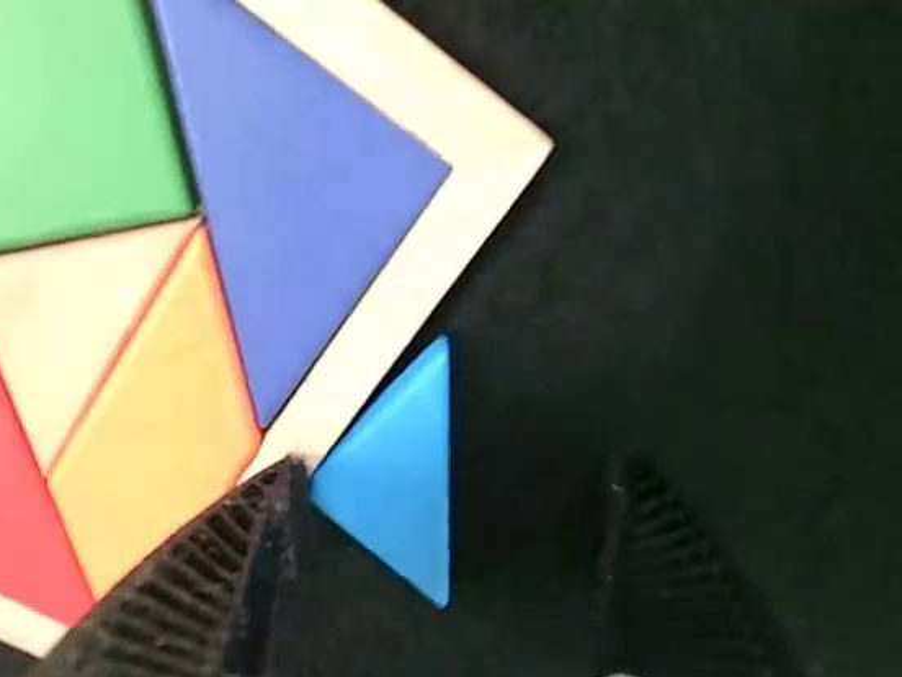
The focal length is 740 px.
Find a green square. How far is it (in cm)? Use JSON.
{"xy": [36, 130], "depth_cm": 10.3}
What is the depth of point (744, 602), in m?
0.092
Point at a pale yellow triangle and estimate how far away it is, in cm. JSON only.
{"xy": [58, 306], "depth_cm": 11.2}
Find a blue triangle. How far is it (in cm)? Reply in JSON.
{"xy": [381, 483], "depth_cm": 12.0}
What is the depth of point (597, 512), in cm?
13.0
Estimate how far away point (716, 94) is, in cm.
10.6
